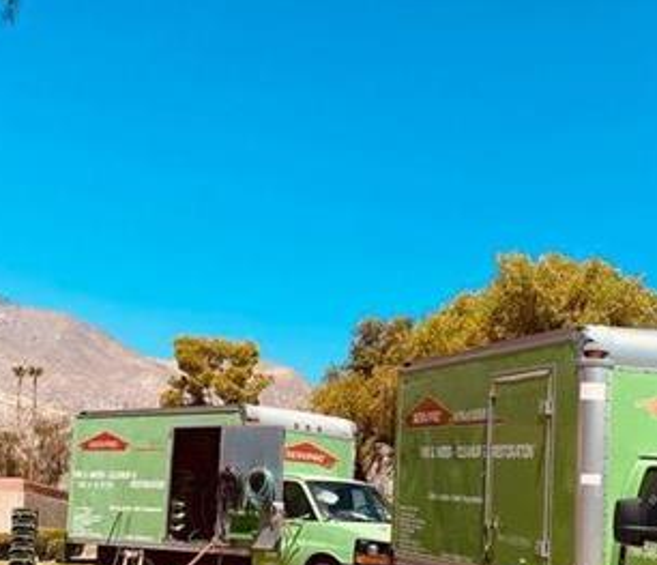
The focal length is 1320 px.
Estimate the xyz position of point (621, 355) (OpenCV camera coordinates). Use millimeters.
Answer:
(2497, 628, 11221)

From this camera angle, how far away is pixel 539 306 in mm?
37676

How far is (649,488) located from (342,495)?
37.2 feet

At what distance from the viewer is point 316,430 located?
22.7 m

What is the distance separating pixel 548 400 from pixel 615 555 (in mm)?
1521

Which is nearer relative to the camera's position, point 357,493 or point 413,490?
point 413,490

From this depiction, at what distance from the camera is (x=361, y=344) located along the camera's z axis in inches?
2207

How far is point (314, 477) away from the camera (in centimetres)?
2200

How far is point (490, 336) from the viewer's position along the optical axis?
127ft

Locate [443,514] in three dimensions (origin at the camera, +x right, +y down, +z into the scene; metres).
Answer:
(1.26, 2.53, 14.21)

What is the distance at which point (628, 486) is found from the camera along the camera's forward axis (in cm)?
1098

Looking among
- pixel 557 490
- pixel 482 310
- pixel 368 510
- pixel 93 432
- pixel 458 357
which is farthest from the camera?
pixel 482 310

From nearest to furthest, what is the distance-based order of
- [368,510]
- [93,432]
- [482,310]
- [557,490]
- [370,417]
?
1. [557,490]
2. [368,510]
3. [93,432]
4. [482,310]
5. [370,417]

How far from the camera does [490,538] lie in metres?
12.8

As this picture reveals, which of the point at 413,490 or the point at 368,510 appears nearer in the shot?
the point at 413,490

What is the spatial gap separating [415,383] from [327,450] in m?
7.81

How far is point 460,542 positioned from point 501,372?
81.2 inches

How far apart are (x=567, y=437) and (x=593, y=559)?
3.51 ft

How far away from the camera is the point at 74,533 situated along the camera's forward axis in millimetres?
25859

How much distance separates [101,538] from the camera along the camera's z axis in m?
25.1

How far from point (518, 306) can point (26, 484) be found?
25.8m

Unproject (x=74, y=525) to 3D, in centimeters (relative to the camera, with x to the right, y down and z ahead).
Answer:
(-507, 483, 2588)

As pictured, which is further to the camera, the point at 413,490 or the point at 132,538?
the point at 132,538
